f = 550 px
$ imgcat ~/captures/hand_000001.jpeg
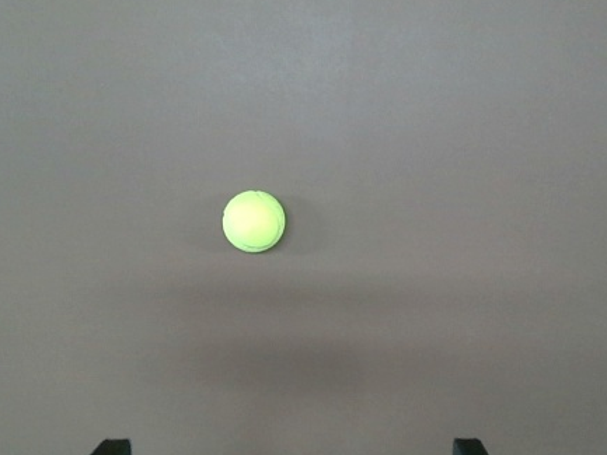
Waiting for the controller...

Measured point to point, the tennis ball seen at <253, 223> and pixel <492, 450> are four hundred eight millimetres apart.
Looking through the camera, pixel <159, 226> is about six hundred twenty-six millimetres away.
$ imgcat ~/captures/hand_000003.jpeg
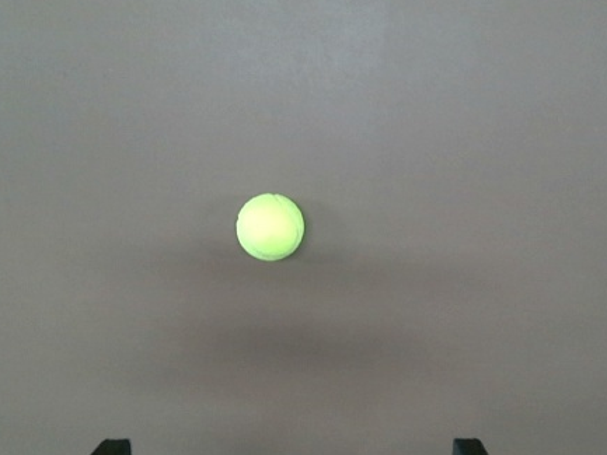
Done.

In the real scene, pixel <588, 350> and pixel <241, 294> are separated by three hundred eighty-eight millimetres, point to point.
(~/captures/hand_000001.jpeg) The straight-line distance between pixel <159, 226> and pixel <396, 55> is three hundred twenty-five millimetres.
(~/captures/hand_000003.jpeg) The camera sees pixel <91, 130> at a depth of five hundred sixty-seven millimetres.
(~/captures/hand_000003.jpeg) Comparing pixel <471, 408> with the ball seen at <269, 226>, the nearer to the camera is the ball seen at <269, 226>.
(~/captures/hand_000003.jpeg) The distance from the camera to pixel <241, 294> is five hundred ninety millimetres.
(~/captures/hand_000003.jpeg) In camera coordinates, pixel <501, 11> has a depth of five hundred twenty-six millimetres.
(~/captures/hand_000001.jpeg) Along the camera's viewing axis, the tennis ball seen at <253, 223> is five hundred sixty-eight millimetres out.
